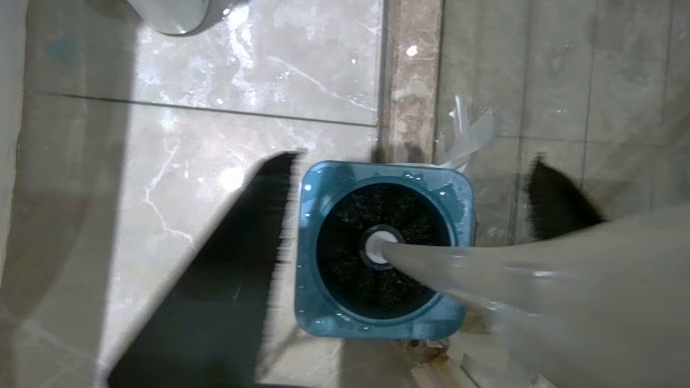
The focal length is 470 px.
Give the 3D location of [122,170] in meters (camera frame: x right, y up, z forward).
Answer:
(-0.199, 0.021, 0.423)

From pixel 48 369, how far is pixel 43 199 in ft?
0.492

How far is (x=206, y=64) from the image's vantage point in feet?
1.412

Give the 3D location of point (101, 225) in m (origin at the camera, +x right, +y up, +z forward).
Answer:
(-0.216, -0.028, 0.422)

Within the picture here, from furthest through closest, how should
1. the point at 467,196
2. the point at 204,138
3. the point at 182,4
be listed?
the point at 204,138, the point at 182,4, the point at 467,196

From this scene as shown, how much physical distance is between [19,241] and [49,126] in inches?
4.07

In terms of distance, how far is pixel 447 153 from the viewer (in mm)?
390

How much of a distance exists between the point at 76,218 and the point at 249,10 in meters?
0.244

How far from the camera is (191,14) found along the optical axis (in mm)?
395

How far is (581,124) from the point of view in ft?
1.482

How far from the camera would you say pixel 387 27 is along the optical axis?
0.431 metres

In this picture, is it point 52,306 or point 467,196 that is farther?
point 52,306

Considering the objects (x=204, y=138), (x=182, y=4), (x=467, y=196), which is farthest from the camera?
(x=204, y=138)

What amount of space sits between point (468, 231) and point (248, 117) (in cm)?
24.6

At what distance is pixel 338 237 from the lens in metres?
0.267

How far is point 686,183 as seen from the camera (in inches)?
18.16

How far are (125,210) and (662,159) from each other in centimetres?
52.7

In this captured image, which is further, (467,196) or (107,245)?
(107,245)

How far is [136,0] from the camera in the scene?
0.346 meters

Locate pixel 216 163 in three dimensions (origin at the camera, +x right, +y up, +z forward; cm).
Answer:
(-11.7, 2.8, 43.2)

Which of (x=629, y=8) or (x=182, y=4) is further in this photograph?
(x=629, y=8)

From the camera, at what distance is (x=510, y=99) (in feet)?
1.461

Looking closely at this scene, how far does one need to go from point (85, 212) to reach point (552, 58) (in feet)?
1.511
